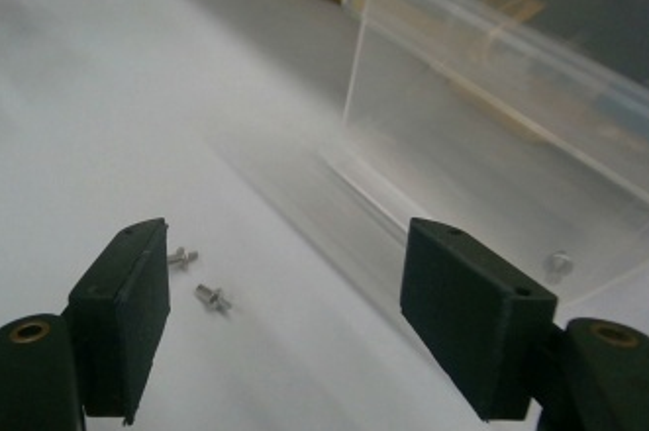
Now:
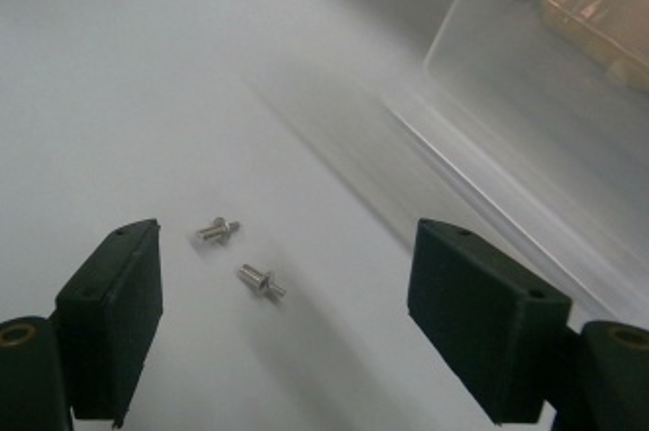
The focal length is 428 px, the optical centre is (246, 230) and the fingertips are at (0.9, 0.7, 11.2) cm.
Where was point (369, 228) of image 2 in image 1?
[306, 255]
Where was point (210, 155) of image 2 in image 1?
[176, 199]
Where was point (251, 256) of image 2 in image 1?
[207, 278]
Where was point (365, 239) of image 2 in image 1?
[302, 265]
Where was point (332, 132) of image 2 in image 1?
[277, 180]
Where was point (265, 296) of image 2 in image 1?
[216, 310]
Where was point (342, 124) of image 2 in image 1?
[285, 173]
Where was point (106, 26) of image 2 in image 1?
[98, 96]
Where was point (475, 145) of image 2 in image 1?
[395, 188]
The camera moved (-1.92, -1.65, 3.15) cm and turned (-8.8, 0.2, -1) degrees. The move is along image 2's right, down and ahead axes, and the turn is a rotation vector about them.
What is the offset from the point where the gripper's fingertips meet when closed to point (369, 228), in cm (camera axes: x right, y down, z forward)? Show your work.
Match in image 1: (306, 255)
Lens distortion: small
Without the rotation = (306, 255) rotated by (8.8, -0.2, 1) degrees = (305, 190)
Disparity in x = 305 - 369 = -64 px
Pixels from centre = 305 - 246 = 59 px
Depth = (focal length * move right - pixels from centre * move ahead) / disparity = (428 * (-1.92) - 59 * 3.15) / (-64) = (-821.76 - 185.85) / (-64) = -1007.61 / (-64) = 15.7 cm
Right of the camera = (x - centre x) * depth / focal length = (369 - 246) * 15.7 / 428 = 4.5 cm
Down from the camera = (y - centre y) * depth / focal length = (228 - 230) * 15.7 / 428 = -0.1 cm
Offset = (right, down, depth) - fingertips = (4.5, -0.1, 15.7) - (0.9, 0.7, 11.2) = (3.6, -0.8, 4.5) cm
Between the fingers? no
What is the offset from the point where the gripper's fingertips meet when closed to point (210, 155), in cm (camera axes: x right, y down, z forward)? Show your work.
Match in image 1: (176, 199)
Lens distortion: small
Without the rotation = (176, 199) rotated by (8.8, -0.2, 1) degrees = (174, 130)
Disparity in x = 174 - 210 = -36 px
Pixels from centre = 174 - 246 = -72 px
Depth = (focal length * move right - pixels from centre * move ahead) / disparity = (428 * (-1.92) - (-72) * 3.15) / (-36) = (-821.76 - (-226.8)) / (-36) = -594.96 / (-36) = 16.5 cm
Right of the camera = (x - centre x) * depth / focal length = (210 - 246) * 16.5 / 428 = -1.4 cm
Down from the camera = (y - centre y) * depth / focal length = (155 - 230) * 16.5 / 428 = -2.9 cm
Offset = (right, down, depth) - fingertips = (-1.4, -2.9, 16.5) - (0.9, 0.7, 11.2) = (-2.3, -3.6, 5.3) cm
Between the fingers? no
